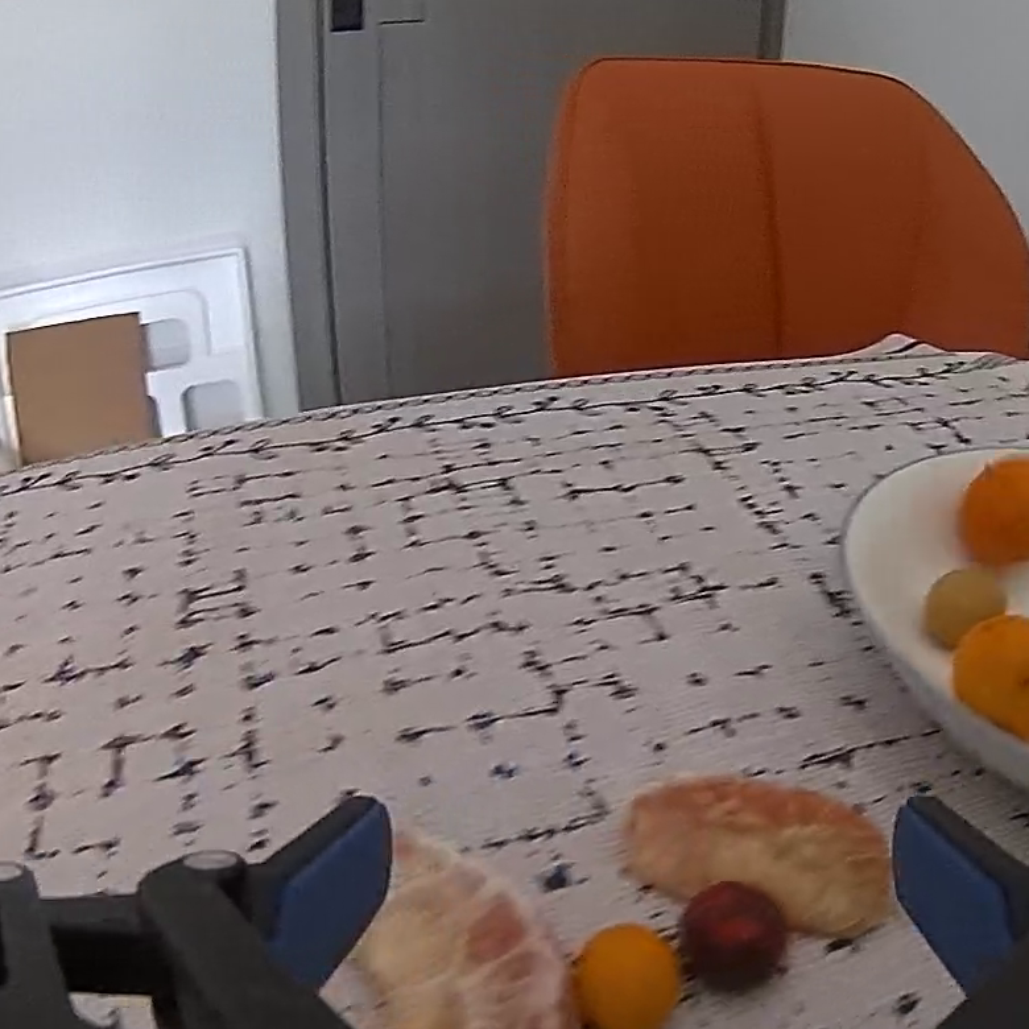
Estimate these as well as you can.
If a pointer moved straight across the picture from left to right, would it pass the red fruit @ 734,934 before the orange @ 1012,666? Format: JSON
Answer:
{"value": "yes"}
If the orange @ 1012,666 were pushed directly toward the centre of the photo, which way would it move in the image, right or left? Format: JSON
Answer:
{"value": "left"}
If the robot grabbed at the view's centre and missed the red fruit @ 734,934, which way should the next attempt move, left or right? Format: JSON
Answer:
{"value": "right"}
